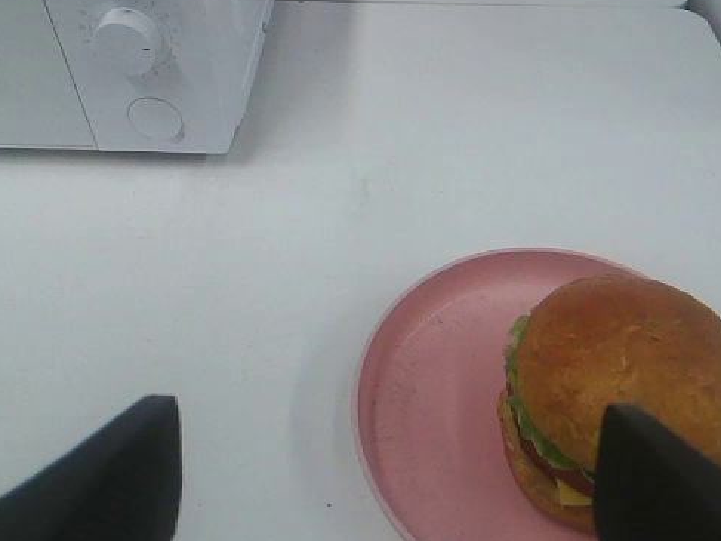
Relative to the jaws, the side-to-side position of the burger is 0.092 m right.
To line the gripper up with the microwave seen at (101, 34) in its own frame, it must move 0.039 m up.
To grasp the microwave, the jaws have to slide left.
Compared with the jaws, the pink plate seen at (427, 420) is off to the right.
